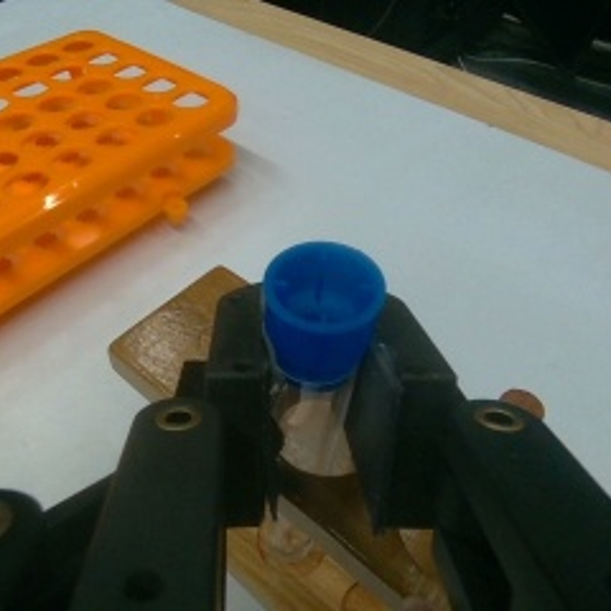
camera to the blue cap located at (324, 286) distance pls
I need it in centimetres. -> Close to 8.2 centimetres.
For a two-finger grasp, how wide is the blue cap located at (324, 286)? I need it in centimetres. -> Roughly 1.5 centimetres.
